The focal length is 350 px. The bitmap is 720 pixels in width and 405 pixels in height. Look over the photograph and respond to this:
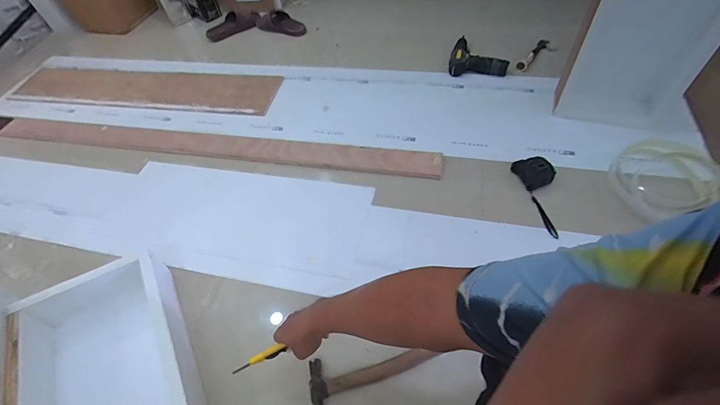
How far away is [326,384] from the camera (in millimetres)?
669

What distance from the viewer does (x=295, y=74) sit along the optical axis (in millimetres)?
1246

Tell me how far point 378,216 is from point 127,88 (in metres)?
1.115

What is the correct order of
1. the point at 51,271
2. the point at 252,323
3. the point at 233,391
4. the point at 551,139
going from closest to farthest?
the point at 233,391 → the point at 252,323 → the point at 51,271 → the point at 551,139

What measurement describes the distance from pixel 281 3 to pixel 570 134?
1.277m

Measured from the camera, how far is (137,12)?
158.6 cm

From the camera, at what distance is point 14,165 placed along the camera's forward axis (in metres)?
1.109

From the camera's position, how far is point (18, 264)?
919 millimetres

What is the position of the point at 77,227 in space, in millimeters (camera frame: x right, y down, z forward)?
(-770, 69, 964)

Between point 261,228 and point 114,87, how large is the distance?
937 mm

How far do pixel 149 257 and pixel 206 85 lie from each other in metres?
0.779

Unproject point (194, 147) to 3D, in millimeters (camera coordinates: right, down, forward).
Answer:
(-514, -172, 1095)

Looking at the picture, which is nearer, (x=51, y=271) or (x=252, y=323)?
(x=252, y=323)

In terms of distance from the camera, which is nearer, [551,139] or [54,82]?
[551,139]

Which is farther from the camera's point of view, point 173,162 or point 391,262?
point 173,162

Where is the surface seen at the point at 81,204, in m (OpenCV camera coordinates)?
(-0.785, 0.004, 0.995)

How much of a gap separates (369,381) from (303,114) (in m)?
0.805

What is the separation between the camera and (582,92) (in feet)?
3.107

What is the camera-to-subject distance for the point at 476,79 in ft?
3.670

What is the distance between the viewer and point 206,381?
27.30 inches

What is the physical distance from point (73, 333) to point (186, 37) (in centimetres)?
139.9

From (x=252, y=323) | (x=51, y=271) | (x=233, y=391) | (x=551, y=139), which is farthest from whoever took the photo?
(x=551, y=139)

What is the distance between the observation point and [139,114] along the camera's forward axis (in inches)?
48.03
